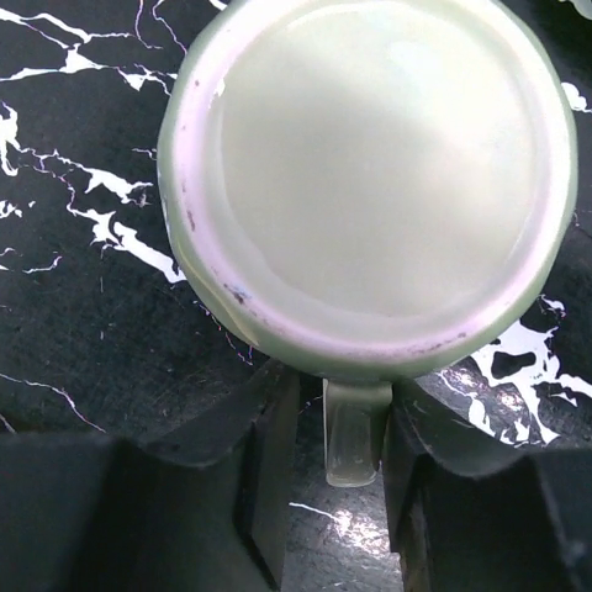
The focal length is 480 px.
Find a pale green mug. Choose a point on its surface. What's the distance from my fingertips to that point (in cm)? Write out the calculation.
Where the fingertips would meet: pixel (339, 363), depth ≈ 14.9 cm
Pale green mug: pixel (369, 173), depth ≈ 8.8 cm
Ahead = object depth - fingertip depth = 8.8 - 14.9 = -6.1 cm
Right of the fingertips ≈ 0.6 cm
Down from the fingertips ≈ -4.3 cm
Distance = √(ahead² + right² + down²) = √((-6.1)² + 0.6² + (-4.3)²) = 7.5 cm
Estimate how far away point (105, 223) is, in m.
0.17
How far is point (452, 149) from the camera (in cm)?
8.8
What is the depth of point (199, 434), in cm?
8.0
